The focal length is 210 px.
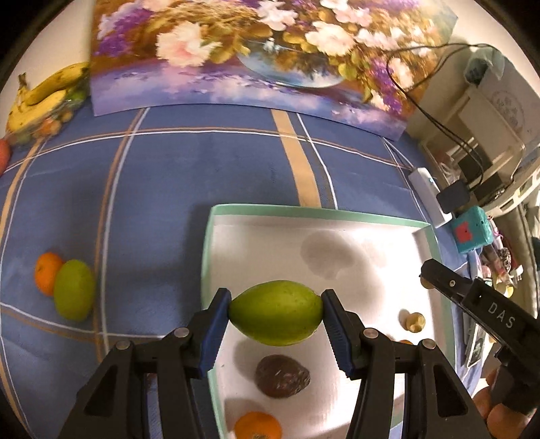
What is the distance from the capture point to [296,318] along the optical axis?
96mm

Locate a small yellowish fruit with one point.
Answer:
(412,321)

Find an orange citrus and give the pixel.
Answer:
(258,426)

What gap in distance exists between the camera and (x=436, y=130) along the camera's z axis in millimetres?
393

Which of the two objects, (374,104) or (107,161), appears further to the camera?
(374,104)

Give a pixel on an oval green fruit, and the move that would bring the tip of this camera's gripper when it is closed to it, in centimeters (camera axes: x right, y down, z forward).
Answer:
(276, 312), offset (0.2, 0.2, -3.5)

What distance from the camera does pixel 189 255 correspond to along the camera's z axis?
16.1cm

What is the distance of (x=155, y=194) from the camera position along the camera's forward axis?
6.71 inches

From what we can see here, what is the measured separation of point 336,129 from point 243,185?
0.703 ft

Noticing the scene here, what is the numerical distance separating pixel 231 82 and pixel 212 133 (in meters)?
0.092

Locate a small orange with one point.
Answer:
(47,272)

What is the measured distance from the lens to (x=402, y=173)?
1.047 feet

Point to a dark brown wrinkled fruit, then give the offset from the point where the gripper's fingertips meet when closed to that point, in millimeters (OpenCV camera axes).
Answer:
(282,376), offset (7, 58, -14)

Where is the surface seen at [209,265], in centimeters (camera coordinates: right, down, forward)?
(-4.9, 2.2, 15.6)

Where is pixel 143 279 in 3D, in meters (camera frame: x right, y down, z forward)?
(-0.105, 0.034, 0.142)

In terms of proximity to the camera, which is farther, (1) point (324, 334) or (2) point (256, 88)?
(2) point (256, 88)

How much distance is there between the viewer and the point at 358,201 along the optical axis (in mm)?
237

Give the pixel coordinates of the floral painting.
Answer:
(257,51)

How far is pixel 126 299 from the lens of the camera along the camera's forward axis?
131 mm

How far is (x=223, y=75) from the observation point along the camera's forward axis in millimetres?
215

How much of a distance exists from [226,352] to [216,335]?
0.228ft

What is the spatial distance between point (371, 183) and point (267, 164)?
0.502 feet

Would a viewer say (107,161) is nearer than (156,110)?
Yes
